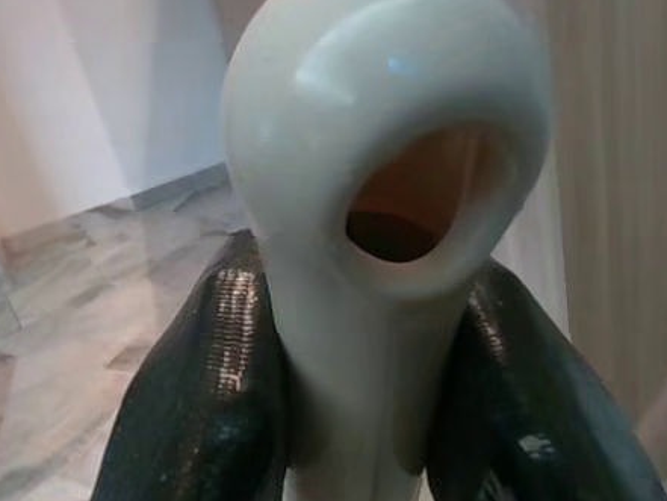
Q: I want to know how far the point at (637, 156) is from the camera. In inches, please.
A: 28.5 inches, roughly.
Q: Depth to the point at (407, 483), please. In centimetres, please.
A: Around 8.5 centimetres.
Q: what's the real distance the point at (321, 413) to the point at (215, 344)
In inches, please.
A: Somewhere around 0.6 inches.
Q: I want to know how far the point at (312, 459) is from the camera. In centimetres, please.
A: 7.8 centimetres or so.
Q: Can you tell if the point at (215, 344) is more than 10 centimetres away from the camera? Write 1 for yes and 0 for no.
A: 0
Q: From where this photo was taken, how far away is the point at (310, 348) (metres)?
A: The point at (310, 348) sits about 0.064 metres away.
